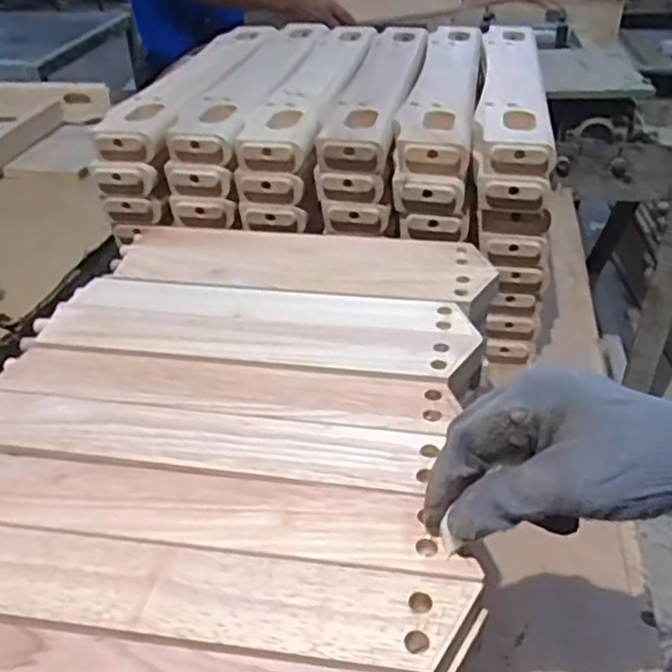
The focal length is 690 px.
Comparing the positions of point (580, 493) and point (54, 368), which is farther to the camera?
point (54, 368)

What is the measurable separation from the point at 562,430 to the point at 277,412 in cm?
16.7

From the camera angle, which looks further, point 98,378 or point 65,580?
point 98,378

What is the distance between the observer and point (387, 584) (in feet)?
0.980

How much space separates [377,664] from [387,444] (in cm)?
12.2

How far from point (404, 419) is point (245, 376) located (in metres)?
0.102

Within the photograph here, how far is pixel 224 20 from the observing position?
4.928 feet

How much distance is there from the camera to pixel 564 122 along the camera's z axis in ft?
3.772

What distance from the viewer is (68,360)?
1.434ft

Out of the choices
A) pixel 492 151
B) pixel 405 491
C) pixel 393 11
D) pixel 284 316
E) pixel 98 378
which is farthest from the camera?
pixel 393 11

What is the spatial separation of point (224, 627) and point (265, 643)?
0.062ft

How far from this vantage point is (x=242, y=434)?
0.379 m

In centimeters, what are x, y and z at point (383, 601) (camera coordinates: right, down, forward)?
(2.0, 11.3, 29.3)

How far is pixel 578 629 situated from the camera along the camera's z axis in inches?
19.25

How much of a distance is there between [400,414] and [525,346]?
14.40 inches

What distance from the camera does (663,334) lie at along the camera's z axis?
133.1 cm

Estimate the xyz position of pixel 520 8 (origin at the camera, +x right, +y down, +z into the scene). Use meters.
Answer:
(0.478, -0.848, 1.783)

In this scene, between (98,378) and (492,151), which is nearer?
(98,378)

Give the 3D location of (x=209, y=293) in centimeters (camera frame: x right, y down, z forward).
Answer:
(-9.2, -3.1, 49.9)

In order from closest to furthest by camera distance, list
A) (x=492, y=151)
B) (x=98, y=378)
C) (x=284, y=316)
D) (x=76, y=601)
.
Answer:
(x=76, y=601) < (x=98, y=378) < (x=284, y=316) < (x=492, y=151)

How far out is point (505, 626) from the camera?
48.7 cm

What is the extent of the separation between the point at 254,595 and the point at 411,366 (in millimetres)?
174

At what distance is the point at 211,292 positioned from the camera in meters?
0.500
